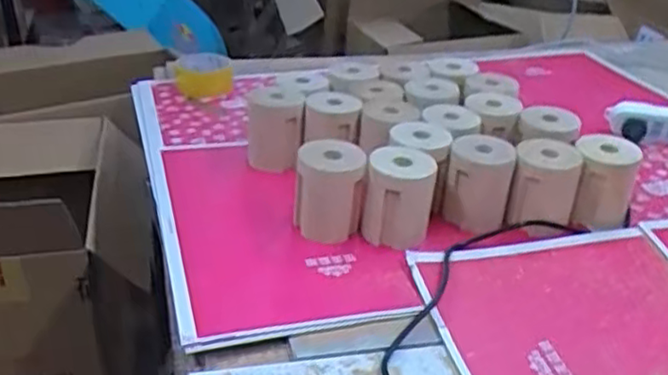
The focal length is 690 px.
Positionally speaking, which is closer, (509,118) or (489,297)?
(489,297)

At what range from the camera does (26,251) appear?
99.4 cm

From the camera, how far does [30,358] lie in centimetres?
109.9

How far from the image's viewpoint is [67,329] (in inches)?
42.41

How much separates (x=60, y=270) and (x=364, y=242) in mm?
485

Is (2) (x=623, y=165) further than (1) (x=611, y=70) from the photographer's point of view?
No

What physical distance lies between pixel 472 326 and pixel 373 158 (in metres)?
0.219

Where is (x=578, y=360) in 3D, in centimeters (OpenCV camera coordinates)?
(24.1, 17.0, 67.7)

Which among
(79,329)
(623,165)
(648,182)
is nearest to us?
(623,165)

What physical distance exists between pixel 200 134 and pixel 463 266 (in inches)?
19.95

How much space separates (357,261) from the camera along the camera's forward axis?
801mm

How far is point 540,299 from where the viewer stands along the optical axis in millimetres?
745

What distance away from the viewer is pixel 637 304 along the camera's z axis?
74.1cm

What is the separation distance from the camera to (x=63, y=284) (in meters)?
1.039

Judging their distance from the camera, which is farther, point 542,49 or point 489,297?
point 542,49

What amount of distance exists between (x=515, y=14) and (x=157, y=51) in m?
1.026

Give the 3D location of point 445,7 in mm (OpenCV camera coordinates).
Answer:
(327, -529, 2018)

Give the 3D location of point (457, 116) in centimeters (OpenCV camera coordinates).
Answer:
(16.3, -9.4, 90.5)

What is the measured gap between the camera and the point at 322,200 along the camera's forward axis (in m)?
0.803

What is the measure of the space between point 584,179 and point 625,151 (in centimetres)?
6.5

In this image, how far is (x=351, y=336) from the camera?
0.697 meters

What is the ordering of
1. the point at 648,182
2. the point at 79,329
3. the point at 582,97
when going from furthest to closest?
1. the point at 582,97
2. the point at 79,329
3. the point at 648,182

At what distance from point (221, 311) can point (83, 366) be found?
24.4cm
